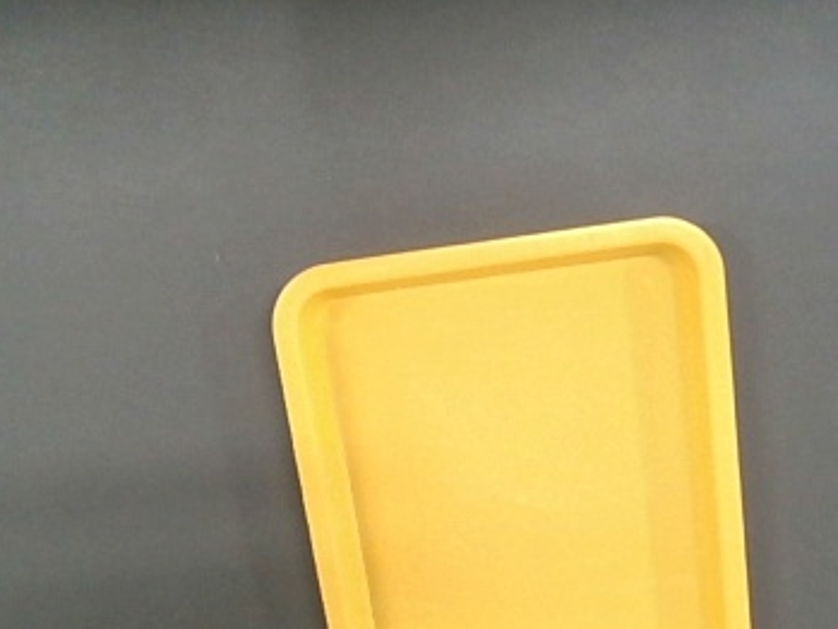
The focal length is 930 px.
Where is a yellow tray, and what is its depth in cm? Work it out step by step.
Location: (503, 250)
Edges: (309, 527), (739, 467)
Apparent size = √((739 − 309)² + (527 − 467)²) = 434 px
Physical size ≈ 26.7 cm
Depth = focal length × physical size ÷ apparent size = 930 × 26.7 ÷ 434 = 57.2 cm
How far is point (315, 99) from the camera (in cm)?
55.1
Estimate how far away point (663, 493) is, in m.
0.60
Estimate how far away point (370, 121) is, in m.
0.55
